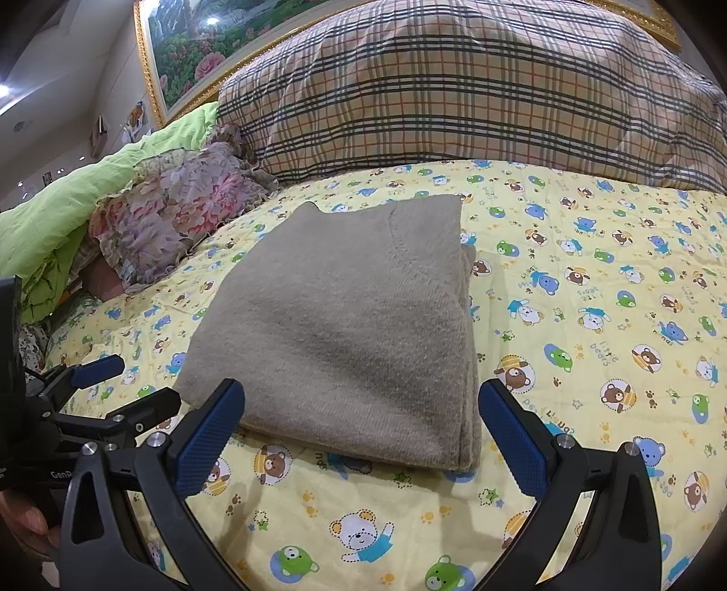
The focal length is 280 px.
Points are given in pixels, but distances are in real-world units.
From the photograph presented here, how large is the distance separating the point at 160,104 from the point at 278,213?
1.24m

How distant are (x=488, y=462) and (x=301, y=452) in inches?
4.69

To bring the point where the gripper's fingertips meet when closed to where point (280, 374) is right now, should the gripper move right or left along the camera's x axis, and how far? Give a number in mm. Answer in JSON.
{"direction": "left", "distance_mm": 51}

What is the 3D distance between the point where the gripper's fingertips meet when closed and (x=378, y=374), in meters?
0.03

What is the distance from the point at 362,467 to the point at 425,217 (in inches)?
8.43

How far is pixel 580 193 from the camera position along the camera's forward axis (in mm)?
310

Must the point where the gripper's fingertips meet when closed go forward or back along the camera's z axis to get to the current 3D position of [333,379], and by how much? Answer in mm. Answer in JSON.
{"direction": "forward", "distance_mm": 35}

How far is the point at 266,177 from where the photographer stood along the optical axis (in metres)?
0.61

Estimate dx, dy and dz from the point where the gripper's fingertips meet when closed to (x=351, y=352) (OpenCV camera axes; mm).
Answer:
(-6, -6, 33)

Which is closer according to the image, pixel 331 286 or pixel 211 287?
pixel 331 286

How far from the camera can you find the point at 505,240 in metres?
0.29

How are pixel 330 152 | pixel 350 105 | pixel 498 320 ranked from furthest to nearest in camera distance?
pixel 330 152, pixel 350 105, pixel 498 320

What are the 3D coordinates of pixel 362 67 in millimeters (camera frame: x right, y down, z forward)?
(5, -413, 371)

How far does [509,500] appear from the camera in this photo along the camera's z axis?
0.11 m

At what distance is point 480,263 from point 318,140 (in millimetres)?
434

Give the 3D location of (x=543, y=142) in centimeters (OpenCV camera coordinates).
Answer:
(31.6, -27.3, 34.9)

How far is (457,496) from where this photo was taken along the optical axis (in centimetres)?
12.2

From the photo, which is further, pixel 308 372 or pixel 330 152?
pixel 330 152

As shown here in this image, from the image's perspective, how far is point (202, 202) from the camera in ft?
1.69

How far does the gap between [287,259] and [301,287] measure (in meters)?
0.05

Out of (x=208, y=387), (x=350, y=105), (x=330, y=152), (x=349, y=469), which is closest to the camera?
(x=349, y=469)

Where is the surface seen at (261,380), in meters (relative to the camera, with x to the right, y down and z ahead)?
(-0.063, 0.051, 0.166)

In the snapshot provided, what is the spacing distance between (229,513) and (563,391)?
244 mm

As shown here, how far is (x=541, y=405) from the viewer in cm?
15.2

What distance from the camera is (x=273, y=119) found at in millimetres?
514

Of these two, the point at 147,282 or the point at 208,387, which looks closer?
the point at 208,387

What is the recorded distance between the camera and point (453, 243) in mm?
202
